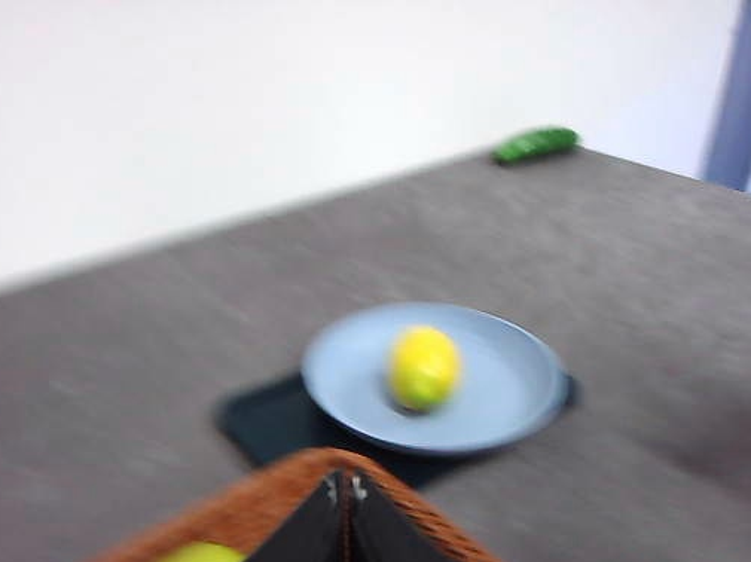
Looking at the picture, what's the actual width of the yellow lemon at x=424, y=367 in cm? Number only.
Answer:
5.7
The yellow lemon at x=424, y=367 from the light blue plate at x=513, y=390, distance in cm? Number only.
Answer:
9.2
